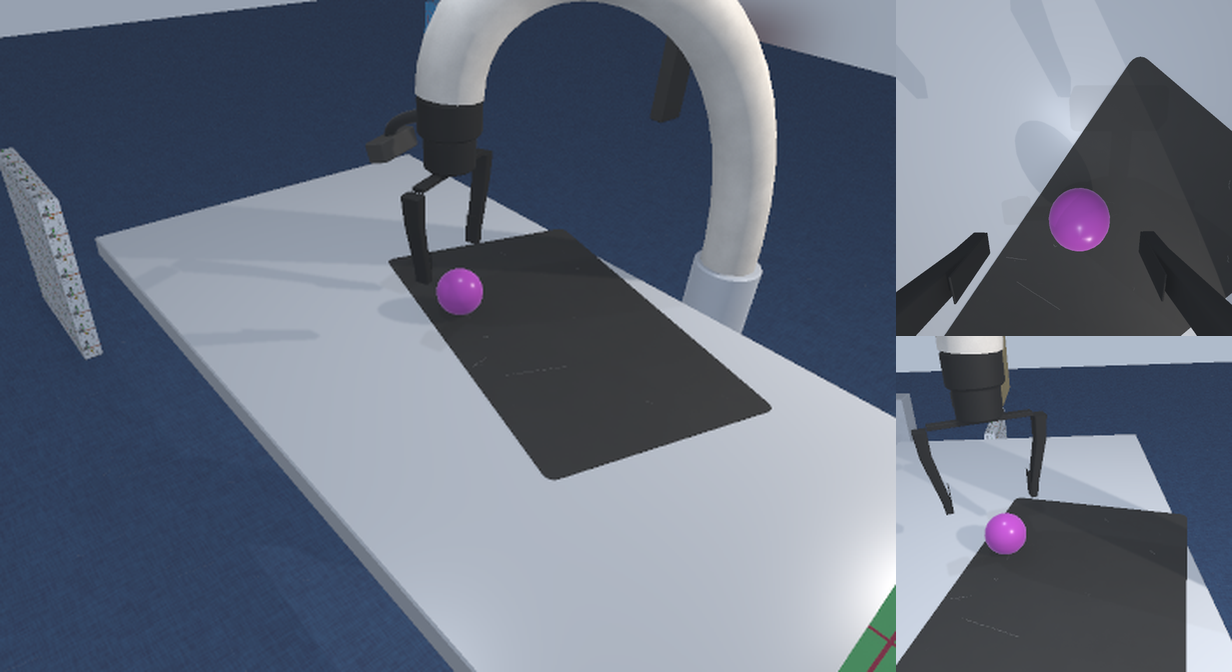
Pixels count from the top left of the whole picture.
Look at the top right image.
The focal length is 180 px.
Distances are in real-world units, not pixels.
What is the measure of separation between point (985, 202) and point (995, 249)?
0.060 meters

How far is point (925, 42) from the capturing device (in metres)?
0.165

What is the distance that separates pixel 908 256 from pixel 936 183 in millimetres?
105

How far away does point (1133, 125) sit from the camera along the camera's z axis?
0.556ft

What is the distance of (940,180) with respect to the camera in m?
0.202

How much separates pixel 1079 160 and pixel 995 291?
203 mm

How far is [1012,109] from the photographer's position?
0.175 m

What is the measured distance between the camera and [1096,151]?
180mm

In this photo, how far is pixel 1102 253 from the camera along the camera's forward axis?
0.215 metres

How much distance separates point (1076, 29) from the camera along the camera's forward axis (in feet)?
0.498

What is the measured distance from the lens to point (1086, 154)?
0.181 metres

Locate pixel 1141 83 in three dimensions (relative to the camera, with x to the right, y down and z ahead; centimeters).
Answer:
(7.0, -7.6, 15.8)

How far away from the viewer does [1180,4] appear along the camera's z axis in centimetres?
14.0

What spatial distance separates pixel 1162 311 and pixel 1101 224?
20.4 centimetres

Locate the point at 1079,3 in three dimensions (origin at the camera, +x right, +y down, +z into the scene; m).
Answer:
(0.013, -0.133, 0.146)

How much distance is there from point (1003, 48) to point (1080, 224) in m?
0.161

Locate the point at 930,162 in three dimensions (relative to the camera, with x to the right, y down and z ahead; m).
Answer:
(-0.132, -0.005, 0.197)
